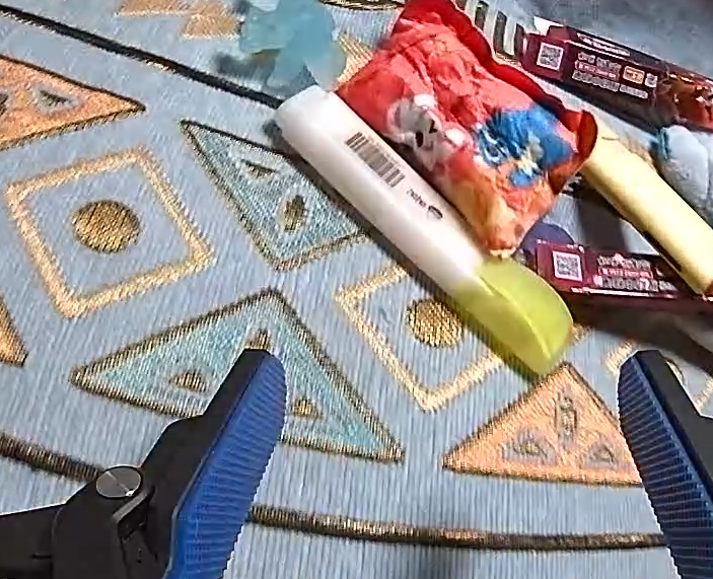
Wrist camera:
(1) I want to know how far point x=497, y=84 is from the camera.
Solution: approx. 18.9 centimeters
(2) In this picture, how far from the camera is point x=465, y=240?
Solution: approx. 19.0 centimeters
(3) So how far away from us is point x=116, y=459 in this picture?
Solution: approx. 13.7 centimeters
(4) From this vantage point, how far off is point x=391, y=51?
Solution: approx. 20.5 centimeters
(5) Checking: how far is point x=619, y=552 from my camera right now?
Solution: approx. 17.4 centimeters
